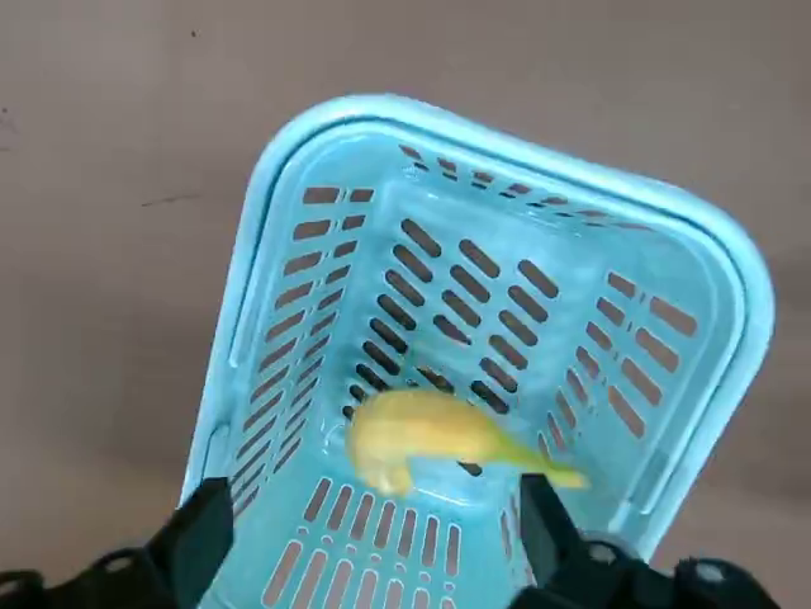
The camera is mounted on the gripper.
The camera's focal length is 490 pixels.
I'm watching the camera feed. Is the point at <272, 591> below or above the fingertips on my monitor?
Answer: below
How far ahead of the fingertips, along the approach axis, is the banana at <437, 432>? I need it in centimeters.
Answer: 12.5
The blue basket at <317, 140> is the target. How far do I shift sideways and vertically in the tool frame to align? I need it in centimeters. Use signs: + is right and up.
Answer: (-2.5, 11.2)
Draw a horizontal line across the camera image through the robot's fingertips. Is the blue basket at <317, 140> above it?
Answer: yes
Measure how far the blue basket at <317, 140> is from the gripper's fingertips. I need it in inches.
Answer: 4.8
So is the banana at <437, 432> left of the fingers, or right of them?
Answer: right
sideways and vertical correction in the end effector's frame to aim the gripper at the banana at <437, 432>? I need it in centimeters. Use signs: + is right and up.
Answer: (2.6, -3.2)
